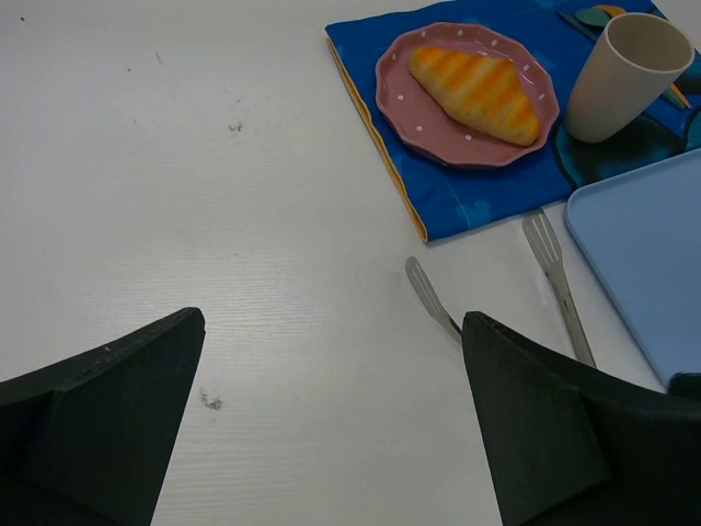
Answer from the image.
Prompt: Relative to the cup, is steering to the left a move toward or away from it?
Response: away from

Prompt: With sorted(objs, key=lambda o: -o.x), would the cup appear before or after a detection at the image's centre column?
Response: before

